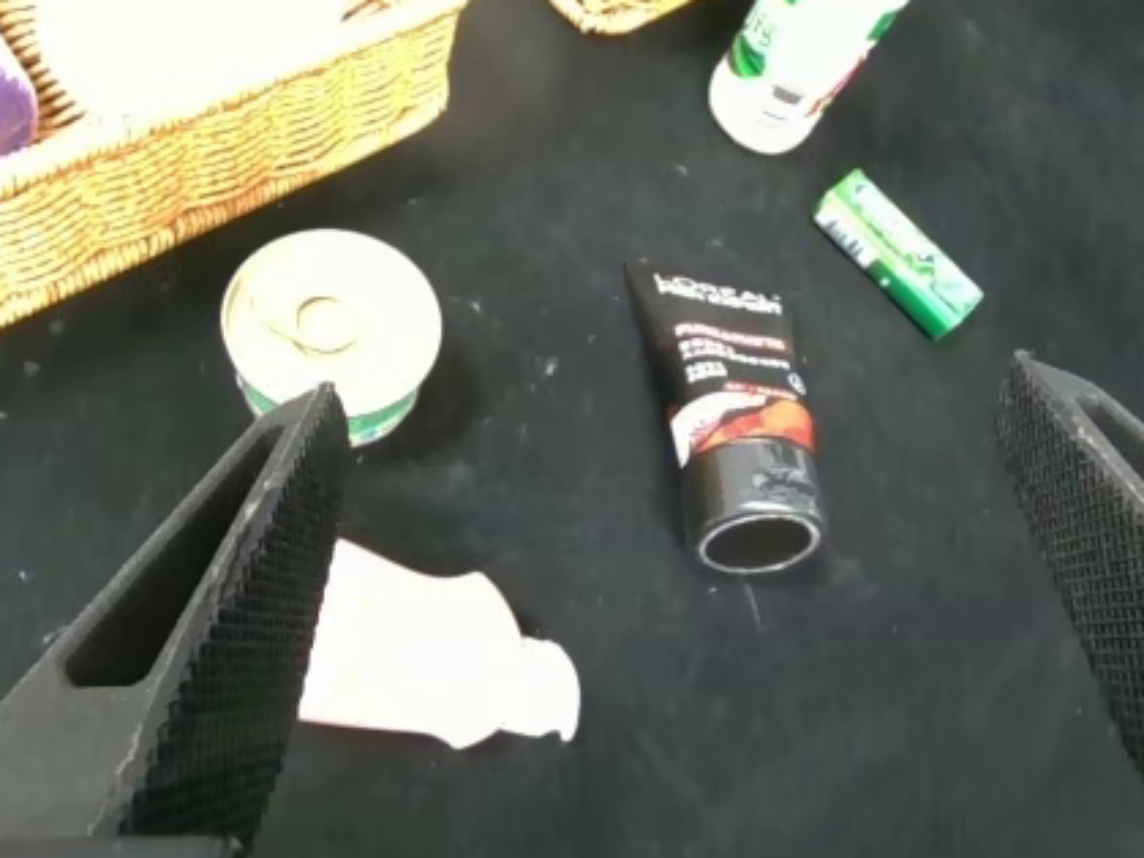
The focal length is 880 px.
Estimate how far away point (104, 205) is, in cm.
26.5
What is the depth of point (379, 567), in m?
0.26
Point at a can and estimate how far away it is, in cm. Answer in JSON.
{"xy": [330, 314], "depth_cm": 27.4}
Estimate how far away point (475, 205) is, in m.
0.35
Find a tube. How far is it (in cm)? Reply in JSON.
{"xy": [717, 328], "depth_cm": 33.3}
